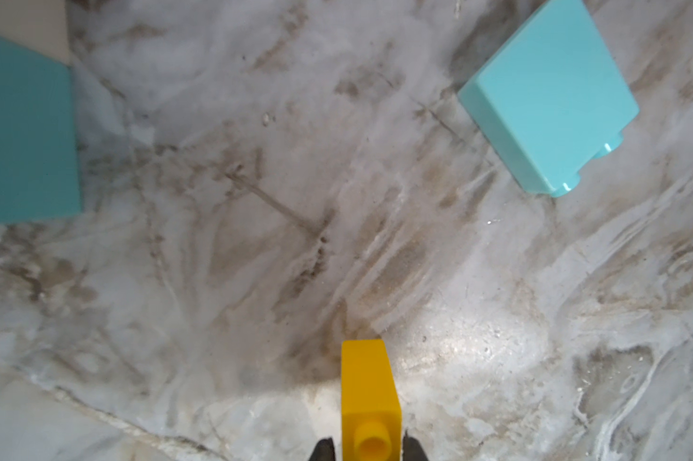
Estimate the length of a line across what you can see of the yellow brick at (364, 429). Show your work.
Physical size ≈ 1.5 cm
Endpoints: (342, 429), (401, 429)
Size in the image = 401 − 342 = 59 px
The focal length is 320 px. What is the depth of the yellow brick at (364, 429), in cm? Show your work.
Distance from the camera = focal length × physical size ÷ size in the image = 320 × 1.5 ÷ 59 = 8.1 cm
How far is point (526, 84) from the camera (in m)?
0.089
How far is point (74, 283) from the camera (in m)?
0.107
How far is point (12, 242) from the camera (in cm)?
10.3
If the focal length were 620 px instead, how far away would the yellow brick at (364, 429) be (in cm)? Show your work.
Distance from the camera = focal length × physical size ÷ size in the image = 620 × 1.5 ÷ 59 = 15.8 cm
